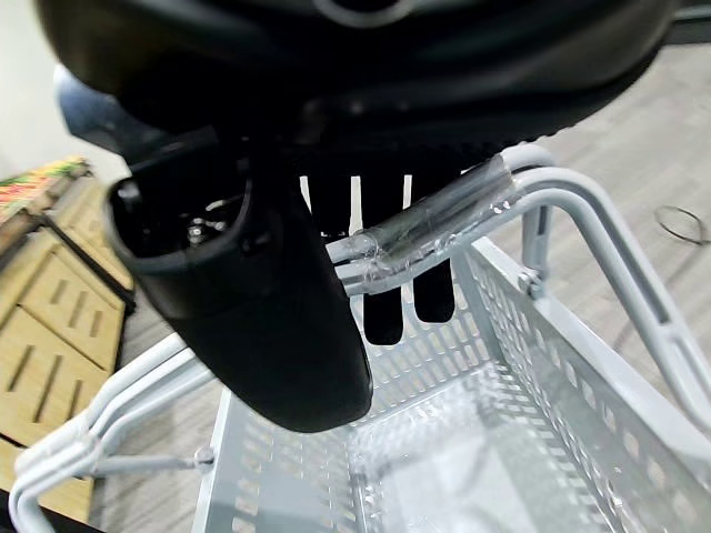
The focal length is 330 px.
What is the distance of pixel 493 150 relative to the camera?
68mm

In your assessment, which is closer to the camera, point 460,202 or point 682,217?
point 460,202

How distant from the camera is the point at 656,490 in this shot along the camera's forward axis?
5.99 inches

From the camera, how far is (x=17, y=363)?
87.6 cm

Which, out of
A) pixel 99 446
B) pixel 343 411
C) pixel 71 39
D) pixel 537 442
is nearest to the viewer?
pixel 71 39

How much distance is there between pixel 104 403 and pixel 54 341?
4.082ft

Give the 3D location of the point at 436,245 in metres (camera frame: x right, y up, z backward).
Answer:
(0.023, 0.009, -0.094)

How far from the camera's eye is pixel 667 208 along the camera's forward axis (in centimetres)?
99.6

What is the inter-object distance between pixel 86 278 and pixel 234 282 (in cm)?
176.0

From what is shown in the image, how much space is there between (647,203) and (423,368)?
112.1 cm

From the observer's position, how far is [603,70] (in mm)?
52

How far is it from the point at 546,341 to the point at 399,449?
0.218 meters

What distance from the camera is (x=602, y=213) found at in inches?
4.38

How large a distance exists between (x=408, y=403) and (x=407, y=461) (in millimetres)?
58

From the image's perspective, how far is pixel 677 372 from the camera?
0.112m

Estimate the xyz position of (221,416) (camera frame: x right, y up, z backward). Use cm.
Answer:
(-11.2, -11.8, -28.3)

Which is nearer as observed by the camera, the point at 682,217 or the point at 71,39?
the point at 71,39

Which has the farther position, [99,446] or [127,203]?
[99,446]

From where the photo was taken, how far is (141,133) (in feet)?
0.171

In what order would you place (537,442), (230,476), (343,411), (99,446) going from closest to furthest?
(343,411) → (99,446) → (230,476) → (537,442)

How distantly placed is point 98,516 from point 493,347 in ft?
3.595

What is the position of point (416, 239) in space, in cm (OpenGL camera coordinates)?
(1.7, 1.1, -9.4)

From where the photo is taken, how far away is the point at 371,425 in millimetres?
381
